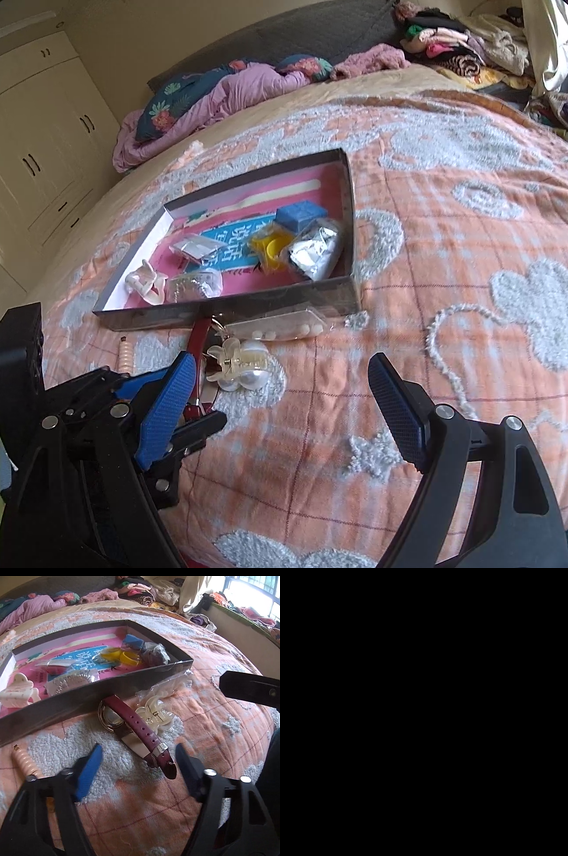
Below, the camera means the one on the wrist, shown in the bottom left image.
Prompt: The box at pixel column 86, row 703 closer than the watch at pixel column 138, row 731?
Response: no

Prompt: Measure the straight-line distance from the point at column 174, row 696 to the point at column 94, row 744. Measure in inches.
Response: Just about 4.7in.

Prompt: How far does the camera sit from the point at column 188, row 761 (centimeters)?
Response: The depth is 8.8cm.

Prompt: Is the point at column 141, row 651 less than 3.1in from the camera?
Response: no

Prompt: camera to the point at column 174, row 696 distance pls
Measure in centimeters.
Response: I'd say 17.6cm.

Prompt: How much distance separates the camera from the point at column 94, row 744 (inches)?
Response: About 4.9in from the camera.

